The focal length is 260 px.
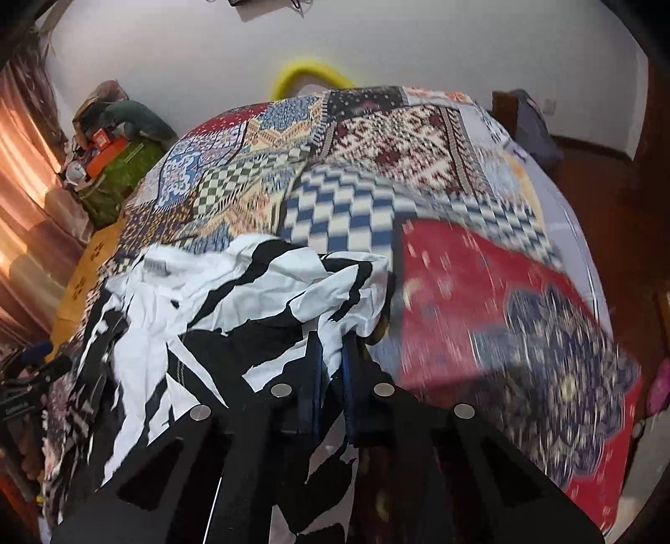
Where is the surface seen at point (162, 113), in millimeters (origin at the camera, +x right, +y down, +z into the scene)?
(-995, -989, 1082)

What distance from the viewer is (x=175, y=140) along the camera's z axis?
1.257m

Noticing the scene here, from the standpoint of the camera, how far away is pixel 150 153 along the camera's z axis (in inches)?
46.00

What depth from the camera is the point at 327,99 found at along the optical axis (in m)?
0.409

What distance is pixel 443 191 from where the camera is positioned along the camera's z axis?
0.244m

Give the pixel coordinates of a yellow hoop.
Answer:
[310, 71]

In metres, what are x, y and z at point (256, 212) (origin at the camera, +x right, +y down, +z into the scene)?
(-0.067, -0.061, 0.233)

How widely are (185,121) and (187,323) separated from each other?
61.67 inches

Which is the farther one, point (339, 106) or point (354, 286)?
point (339, 106)

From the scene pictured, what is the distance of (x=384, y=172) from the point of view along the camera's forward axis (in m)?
0.281

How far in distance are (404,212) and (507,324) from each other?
9.5 centimetres

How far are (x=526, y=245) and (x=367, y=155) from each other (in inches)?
9.20

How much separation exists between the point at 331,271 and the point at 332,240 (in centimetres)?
3.5

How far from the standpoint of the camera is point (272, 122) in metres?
0.439

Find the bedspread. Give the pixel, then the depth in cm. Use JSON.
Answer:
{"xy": [461, 260], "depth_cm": 13.1}

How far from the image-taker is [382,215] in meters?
0.166

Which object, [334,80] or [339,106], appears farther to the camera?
[334,80]

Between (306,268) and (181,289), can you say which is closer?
(306,268)

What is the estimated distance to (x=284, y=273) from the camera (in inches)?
6.03
